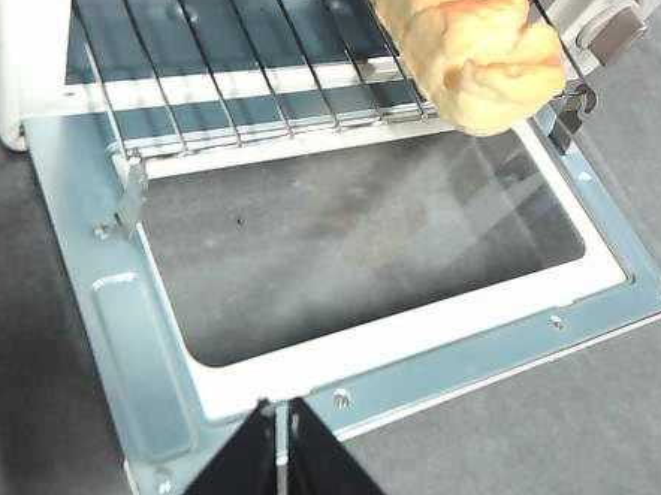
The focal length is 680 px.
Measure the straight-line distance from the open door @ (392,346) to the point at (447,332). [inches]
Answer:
1.2 inches
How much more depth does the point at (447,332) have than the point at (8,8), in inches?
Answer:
3.2 inches
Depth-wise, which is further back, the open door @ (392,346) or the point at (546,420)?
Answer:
the point at (546,420)
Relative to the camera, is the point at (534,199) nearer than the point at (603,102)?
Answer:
yes
